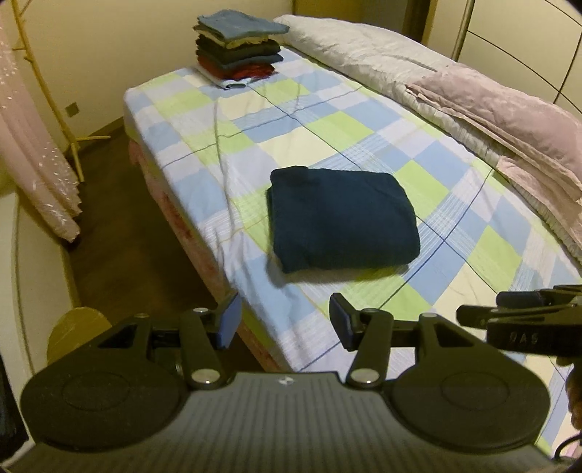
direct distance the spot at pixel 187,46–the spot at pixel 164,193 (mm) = 1541
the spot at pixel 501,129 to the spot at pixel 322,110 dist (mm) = 639
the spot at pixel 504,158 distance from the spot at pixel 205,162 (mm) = 955
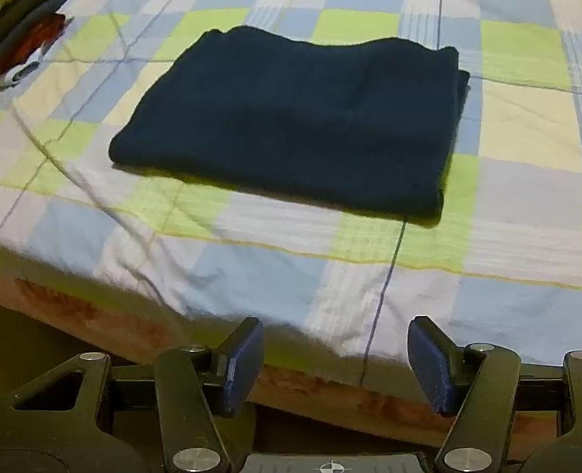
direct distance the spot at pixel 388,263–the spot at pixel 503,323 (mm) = 139
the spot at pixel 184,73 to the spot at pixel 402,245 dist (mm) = 450
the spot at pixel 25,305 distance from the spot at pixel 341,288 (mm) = 674
